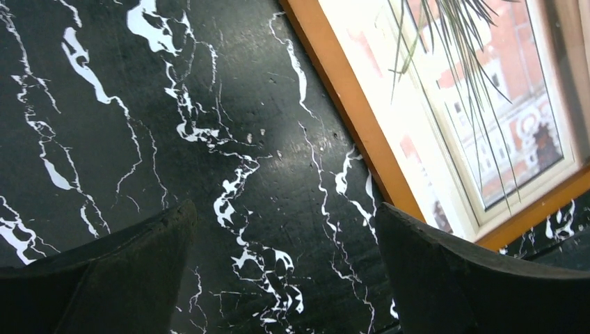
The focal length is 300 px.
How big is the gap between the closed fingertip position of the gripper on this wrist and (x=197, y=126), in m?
0.120

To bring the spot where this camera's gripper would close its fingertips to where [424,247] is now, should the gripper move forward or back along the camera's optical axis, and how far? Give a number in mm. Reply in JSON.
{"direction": "back", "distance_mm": 54}

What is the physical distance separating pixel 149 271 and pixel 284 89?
175 millimetres

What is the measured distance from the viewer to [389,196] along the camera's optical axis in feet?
0.901

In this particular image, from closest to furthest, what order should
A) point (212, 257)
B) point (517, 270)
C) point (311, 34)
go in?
point (517, 270) < point (311, 34) < point (212, 257)

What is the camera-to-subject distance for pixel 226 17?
0.710 feet

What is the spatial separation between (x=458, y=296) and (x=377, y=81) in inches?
7.78

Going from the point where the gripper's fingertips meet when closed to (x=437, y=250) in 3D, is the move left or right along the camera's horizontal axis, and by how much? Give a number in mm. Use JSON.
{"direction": "right", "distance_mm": 46}

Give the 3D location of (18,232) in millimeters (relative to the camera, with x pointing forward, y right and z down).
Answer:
(227, -207, 48)

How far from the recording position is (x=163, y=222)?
112mm

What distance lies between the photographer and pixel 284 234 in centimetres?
27.5

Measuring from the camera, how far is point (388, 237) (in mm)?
130

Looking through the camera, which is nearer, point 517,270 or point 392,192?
point 517,270

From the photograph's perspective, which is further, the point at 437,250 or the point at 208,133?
the point at 208,133

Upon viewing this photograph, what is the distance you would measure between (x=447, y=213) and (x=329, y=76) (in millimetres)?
183

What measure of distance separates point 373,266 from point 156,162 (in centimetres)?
22.8

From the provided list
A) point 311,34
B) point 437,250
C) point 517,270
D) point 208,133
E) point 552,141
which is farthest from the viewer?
point 552,141

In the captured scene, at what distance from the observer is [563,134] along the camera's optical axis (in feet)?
0.979

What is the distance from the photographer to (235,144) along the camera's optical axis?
24.3cm

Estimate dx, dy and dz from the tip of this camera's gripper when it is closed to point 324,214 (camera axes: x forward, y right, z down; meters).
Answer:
(0.129, 0.035, 0.024)

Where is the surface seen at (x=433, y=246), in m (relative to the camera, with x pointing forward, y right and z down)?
(0.090, 0.043, 0.023)

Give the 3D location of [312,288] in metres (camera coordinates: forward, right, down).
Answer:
(0.299, 0.022, 0.118)

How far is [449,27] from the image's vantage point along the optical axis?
243 millimetres

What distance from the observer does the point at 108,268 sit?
0.078 metres

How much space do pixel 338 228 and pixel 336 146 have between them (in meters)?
0.080

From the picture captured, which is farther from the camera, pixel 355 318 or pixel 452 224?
pixel 355 318
